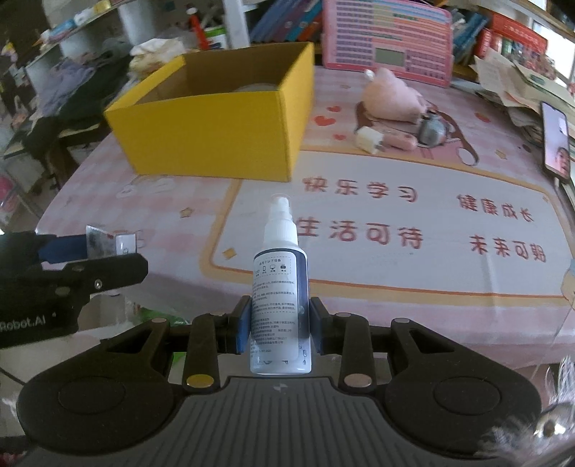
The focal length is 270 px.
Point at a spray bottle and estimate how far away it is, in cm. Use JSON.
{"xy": [280, 287], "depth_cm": 13.0}
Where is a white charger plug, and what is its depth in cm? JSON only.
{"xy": [367, 140], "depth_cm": 32.3}
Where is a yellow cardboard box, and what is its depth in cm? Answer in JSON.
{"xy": [216, 133], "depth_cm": 27.3}
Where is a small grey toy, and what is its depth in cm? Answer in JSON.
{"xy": [433, 129], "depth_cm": 31.4}
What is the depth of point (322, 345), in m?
0.095
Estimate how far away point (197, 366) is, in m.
0.062
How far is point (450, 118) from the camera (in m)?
0.391
